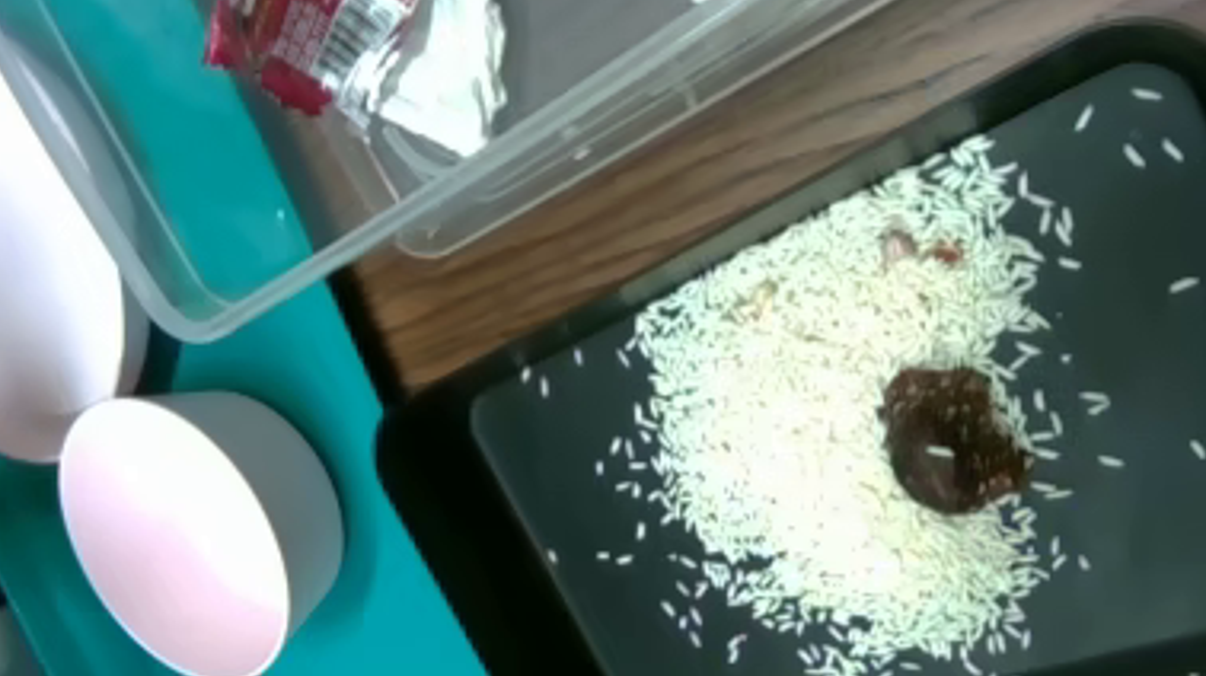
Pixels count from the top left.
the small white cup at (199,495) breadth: 0.117 m
